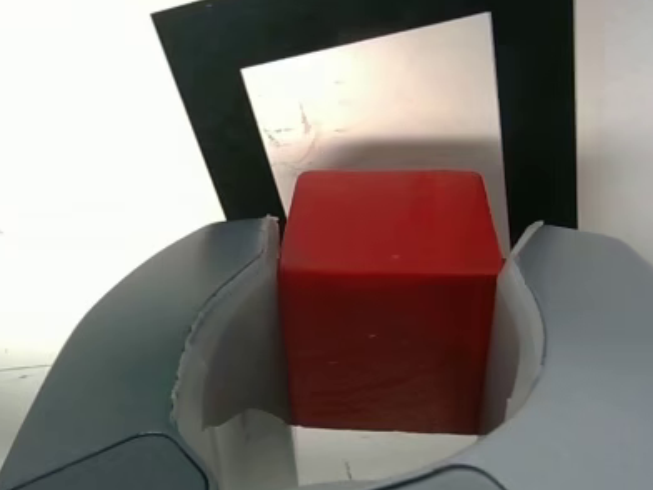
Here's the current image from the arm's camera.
Say which is more distant from the camera: the surface at 478,162 or the red cube near 388,300.
A. the red cube near 388,300 B. the surface at 478,162
Answer: B. the surface at 478,162
is the surface at 242,162 further away than 0.1 m from cam
A. No B. Yes
Answer: B. Yes
How far does the camera sit from the surface at 440,24?
A. 0.248 m B. 0.159 m
Answer: B. 0.159 m
Please tell me the depth of the surface at 135,30 as seen from the camera.
A. 0.080 m B. 0.164 m C. 0.019 m D. 0.039 m
Answer: B. 0.164 m
Give an estimate of the distance between the surface at 403,249 and the red cube near 388,300. Give it in m.
Answer: 0.010 m.
Give me the range from the camera to the surface at 403,249.
A. 0.118 m B. 0.073 m
Answer: A. 0.118 m
Give me the direct distance from the surface at 137,134 to the surface at 135,30.
A. 0.029 m B. 0.050 m C. 0.087 m D. 0.016 m
Answer: A. 0.029 m
Depth of the surface at 154,35 from the viewer?
A. 0.108 m B. 0.165 m C. 0.070 m
Answer: B. 0.165 m
